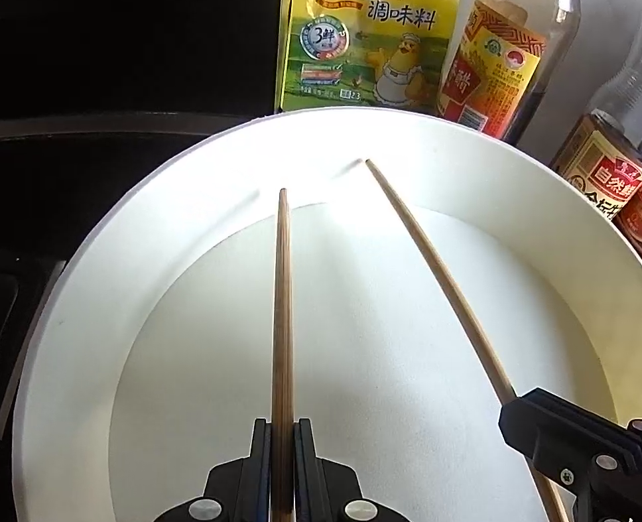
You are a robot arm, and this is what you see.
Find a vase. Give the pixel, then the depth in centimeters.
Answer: No vase visible
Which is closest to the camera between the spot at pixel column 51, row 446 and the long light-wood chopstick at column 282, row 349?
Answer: The spot at pixel column 51, row 446
